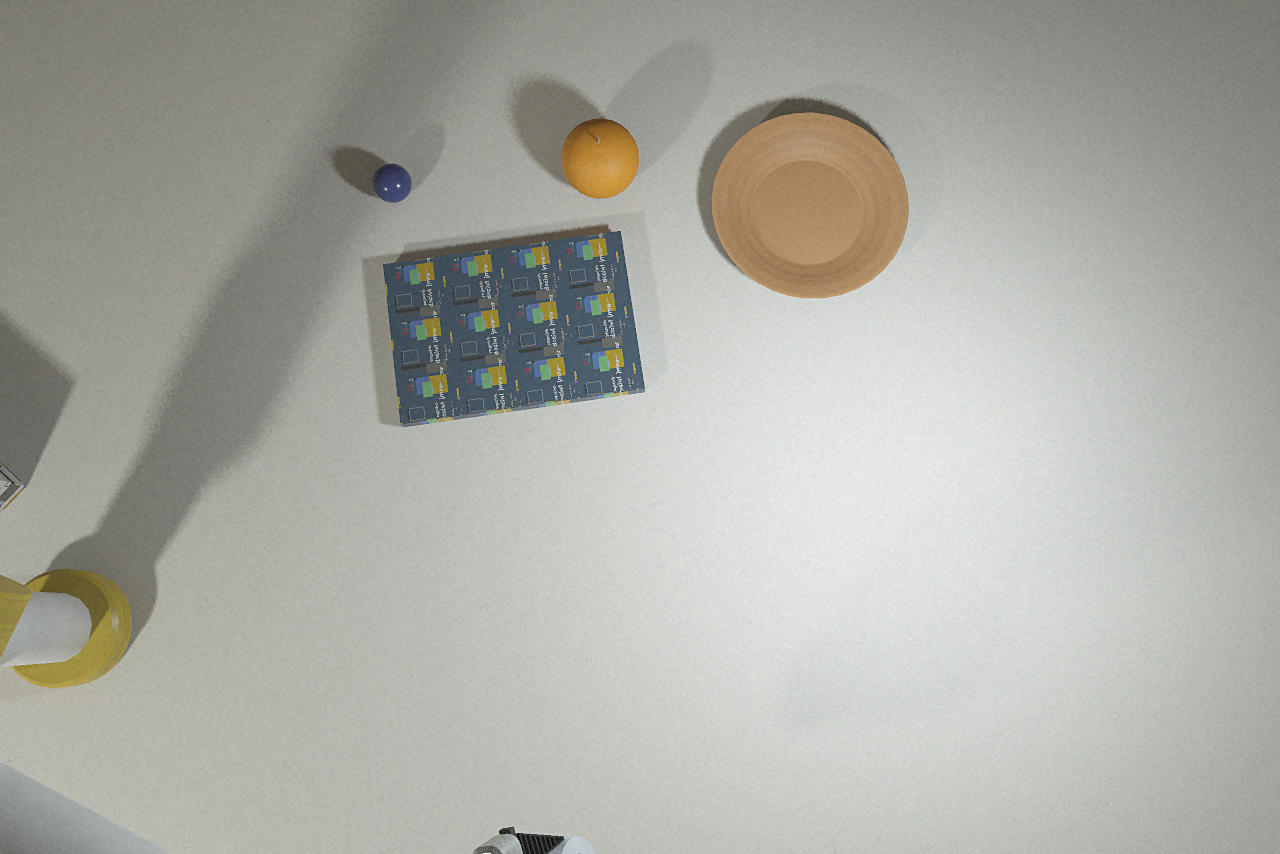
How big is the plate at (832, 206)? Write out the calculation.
Real size ≈ 20.0 cm
Edges: (712, 206), (908, 206)
Apparent size = 908 - 712 = 196 px
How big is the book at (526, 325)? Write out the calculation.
Real size ≈ 24.2 cm
Edges: (392, 345), (632, 311)
Apparent size = √((632 - 392)² + (345 - 311)²) = 242 px
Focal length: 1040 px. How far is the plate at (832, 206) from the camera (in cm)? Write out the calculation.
Depth = focal length × real size / apparent size = 1040 × 20.0 / 196 = 106.1 cm
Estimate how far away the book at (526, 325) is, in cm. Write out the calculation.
Depth = focal length × real size / apparent size = 1040 × 24.2 / 242 = 104.0 cm
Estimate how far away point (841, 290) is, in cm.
104.1
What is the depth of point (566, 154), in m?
1.031
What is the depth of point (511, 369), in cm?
103.2
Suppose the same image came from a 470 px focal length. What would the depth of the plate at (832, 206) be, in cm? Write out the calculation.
Depth = focal length × real size / apparent size = 470 × 20.0 / 196 = 48.0 cm
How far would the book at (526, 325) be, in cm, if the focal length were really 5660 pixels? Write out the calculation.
Depth = focal length × real size / apparent size = 5660 × 24.2 / 242 = 566.0 cm
